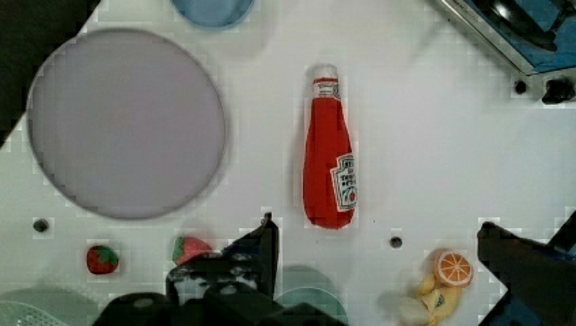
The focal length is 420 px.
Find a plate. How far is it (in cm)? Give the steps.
Pixel: (127, 124)
Edges: (126, 30), (126, 218)
Apparent size = 218 - 30 = 188 px
Physical size ≈ 23.2 cm
Distance from the camera = focal length × physical size / apparent size = 420 × 23.2 / 188 = 51.8 cm
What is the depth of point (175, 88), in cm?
51.7
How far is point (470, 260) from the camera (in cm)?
52.2
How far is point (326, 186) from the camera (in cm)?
48.6
